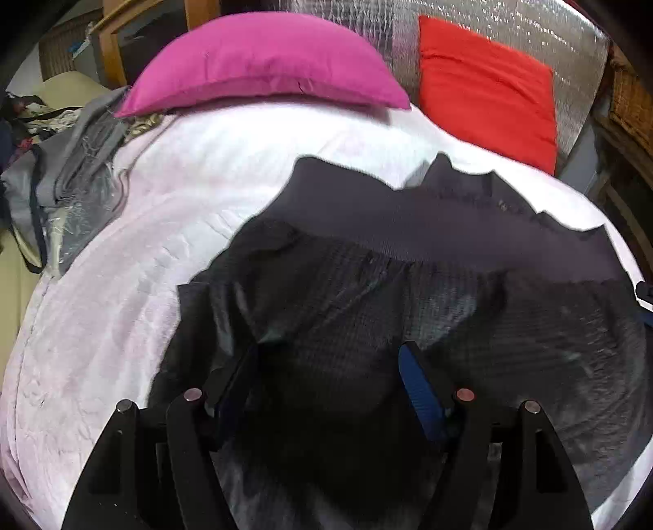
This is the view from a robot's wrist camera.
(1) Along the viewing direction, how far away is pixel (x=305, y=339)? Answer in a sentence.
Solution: Pixel (x=305, y=339) lies at roughly 11.7 cm from the camera.
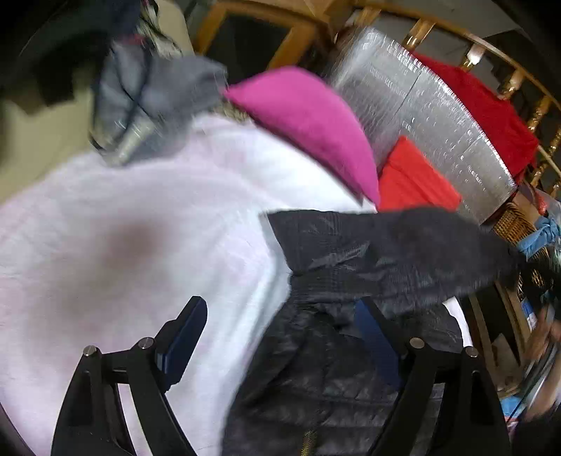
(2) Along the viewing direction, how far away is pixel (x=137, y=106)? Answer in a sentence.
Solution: Pixel (x=137, y=106) lies at roughly 23.2 cm from the camera.
